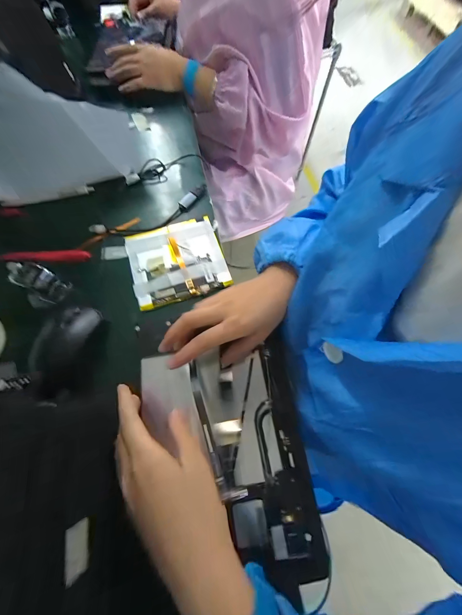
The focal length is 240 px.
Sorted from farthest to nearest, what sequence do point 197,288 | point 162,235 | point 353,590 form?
point 353,590
point 162,235
point 197,288

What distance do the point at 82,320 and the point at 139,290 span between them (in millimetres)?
76

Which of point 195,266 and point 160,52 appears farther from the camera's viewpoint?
point 160,52

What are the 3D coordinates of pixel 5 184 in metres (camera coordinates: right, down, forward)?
(-0.345, -0.189, 0.369)

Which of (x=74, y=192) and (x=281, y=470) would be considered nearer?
(x=281, y=470)

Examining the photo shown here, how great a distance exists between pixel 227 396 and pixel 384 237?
0.619 feet

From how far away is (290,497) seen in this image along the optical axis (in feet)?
0.725

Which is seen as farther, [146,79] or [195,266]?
[146,79]

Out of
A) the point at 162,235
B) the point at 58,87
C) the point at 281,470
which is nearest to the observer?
the point at 281,470

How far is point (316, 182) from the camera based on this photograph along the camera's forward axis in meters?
1.764

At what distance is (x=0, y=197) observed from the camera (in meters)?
0.370

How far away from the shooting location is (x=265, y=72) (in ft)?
1.411

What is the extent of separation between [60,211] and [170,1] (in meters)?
0.630

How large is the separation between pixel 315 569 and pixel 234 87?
68.9 cm

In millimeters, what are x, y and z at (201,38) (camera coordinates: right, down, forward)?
(-65, -593, 530)

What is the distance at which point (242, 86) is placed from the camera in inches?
17.53

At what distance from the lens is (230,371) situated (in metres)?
0.250

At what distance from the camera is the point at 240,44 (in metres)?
0.601

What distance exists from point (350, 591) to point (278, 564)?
636mm

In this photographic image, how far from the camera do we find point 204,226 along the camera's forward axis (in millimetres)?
367

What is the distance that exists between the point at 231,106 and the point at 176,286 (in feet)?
1.296

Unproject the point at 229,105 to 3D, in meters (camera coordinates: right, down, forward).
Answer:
(-0.003, -0.392, 0.466)

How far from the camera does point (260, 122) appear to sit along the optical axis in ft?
1.577
